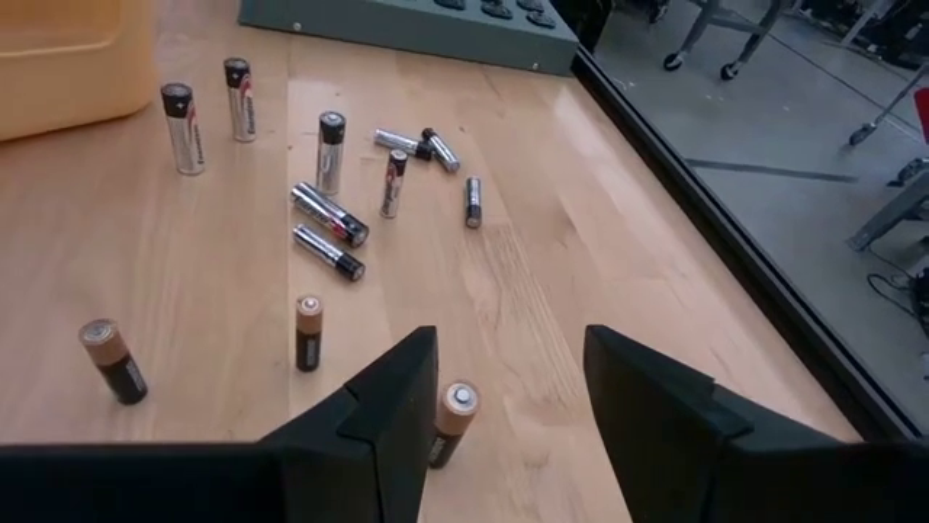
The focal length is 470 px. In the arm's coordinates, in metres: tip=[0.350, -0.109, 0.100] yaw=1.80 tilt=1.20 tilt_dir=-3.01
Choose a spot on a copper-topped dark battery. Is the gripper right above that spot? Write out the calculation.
Copper-topped dark battery: at (453, 416)
Going straight down, the gripper lands at: (427, 513)
Gap right in the image: about 0.000 m
Gap up in the image: about 0.016 m
Image right, in the arm's axes = (cos(yaw), sin(yaw)) = (cos(1.80), sin(1.80)) = (-0.227, 0.974)
Image up, in the arm's axes = (-sin(yaw), cos(yaw)) = (-0.974, -0.227)
Move = gap right * image right + gap up * image up = 0.000 * (-0.227, 0.974) + 0.016 * (-0.974, -0.227) = (-0.016, -0.004) m
Target = tip + move = (0.350, -0.109) + (-0.016, -0.004) = (0.334, -0.113) m
Length of the move = sqrt((-0.016)^2 + (-0.004)^2) = 0.016 m
Lined up (within 0.02 m)? 0.016 < 0.02, so yes
